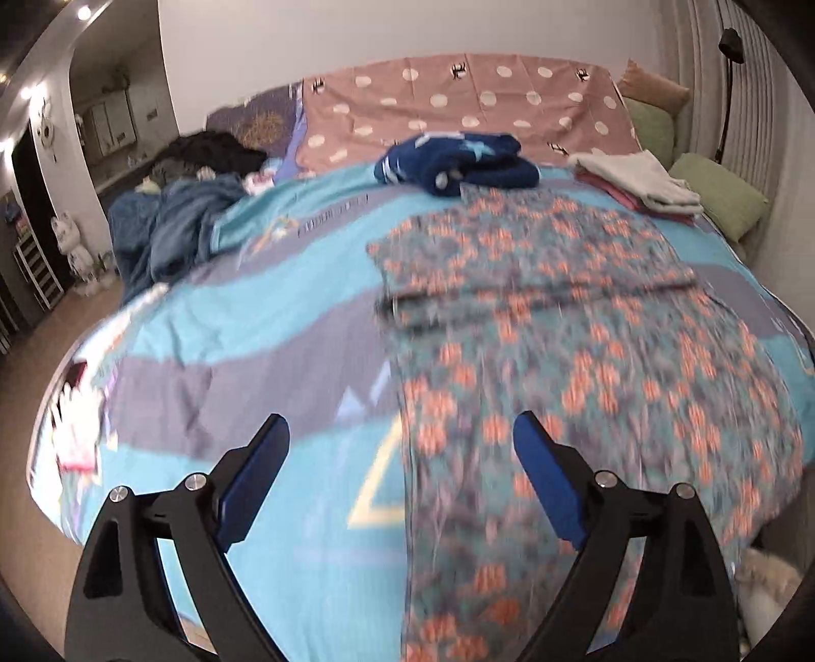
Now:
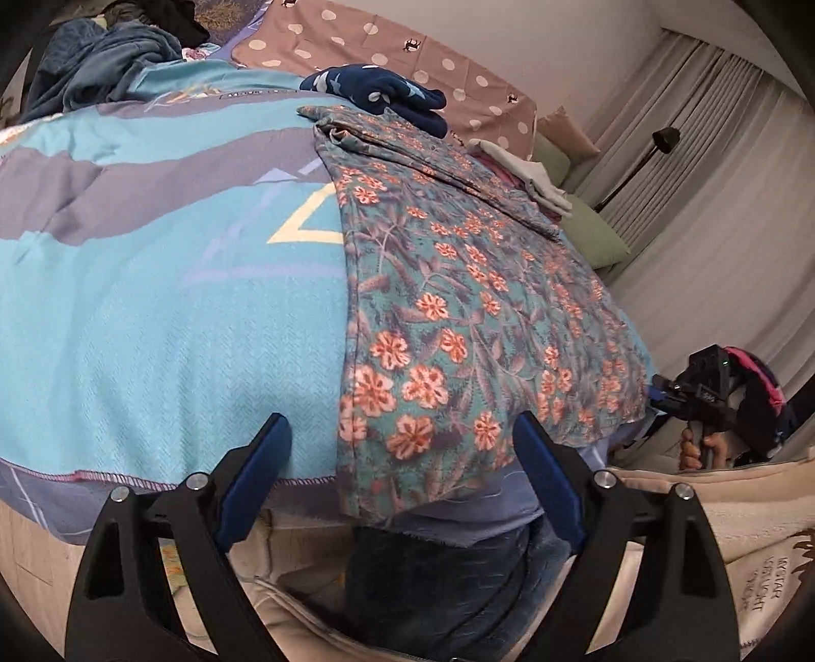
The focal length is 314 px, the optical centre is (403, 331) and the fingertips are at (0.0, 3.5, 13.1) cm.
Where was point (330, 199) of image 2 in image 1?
[395, 457]
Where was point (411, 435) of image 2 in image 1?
out of view
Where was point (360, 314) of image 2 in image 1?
[411, 612]
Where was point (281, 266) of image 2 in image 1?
[359, 553]
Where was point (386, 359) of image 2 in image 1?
[433, 636]
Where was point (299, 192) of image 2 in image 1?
[368, 446]
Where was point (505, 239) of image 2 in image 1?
[623, 379]
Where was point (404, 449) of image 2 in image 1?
out of view
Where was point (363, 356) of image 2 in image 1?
[413, 638]
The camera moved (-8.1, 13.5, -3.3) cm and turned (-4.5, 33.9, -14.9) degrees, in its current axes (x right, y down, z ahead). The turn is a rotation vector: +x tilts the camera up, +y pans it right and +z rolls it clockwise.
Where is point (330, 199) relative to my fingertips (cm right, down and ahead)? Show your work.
Match in image 1: (395, 457)
Lens distortion: too large to triangulate
Depth by eye: about 19.0 cm
Right of the camera: about -4.8 cm
Down from the camera: about -8.7 cm
From the fingertips = (right, down, depth) - fingertips = (-4.8, -8.7, 19.0) - (0.0, 3.5, 13.1) = (-4.8, -12.2, 5.9) cm
Between the fingers? no
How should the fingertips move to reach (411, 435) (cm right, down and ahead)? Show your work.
Match in image 1: out of view, so can't triangulate
Depth by eye: about 12.3 cm
Right of the camera = (x - centre x) * depth / focal length = (411 - 403) * 12.3 / 314 = 0.3 cm
Down from the camera = (y - centre y) * depth / focal length = (435 - 331) * 12.3 / 314 = 4.1 cm
From the fingertips = (right, down, depth) - fingertips = (0.3, 4.1, 12.3) - (0.0, 3.5, 13.1) = (0.3, 0.6, -0.8) cm
Between the fingers? yes
